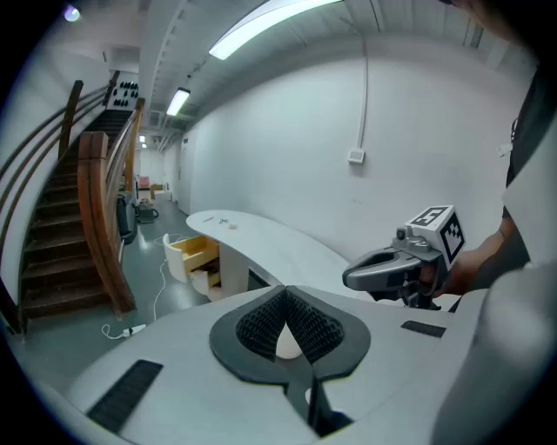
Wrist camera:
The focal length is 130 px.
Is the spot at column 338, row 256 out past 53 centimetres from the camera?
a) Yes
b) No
a
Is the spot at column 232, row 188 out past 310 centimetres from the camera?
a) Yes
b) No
b
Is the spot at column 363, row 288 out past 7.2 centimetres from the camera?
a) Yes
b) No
a
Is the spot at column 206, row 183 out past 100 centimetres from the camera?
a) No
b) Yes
b
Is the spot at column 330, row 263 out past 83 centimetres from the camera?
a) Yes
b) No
b
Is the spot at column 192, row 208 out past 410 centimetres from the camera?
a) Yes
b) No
b
